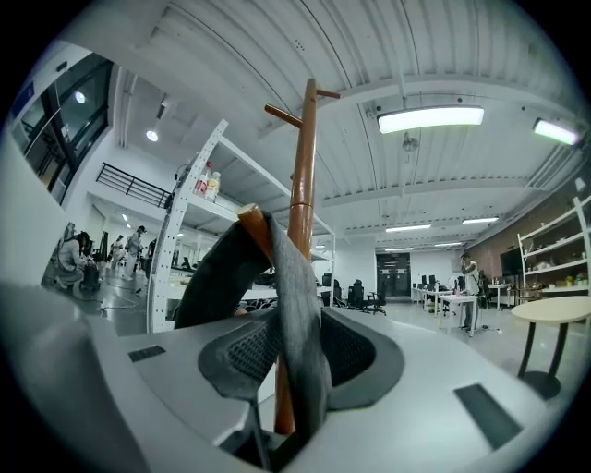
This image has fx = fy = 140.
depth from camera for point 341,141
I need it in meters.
The camera is 1.648 m from point 341,141.

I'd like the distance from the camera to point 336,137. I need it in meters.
Looks like 1.585 m.

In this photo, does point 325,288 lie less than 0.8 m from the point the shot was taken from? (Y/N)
N

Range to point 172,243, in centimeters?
Its depth is about 45.2 cm.

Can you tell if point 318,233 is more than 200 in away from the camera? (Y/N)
N

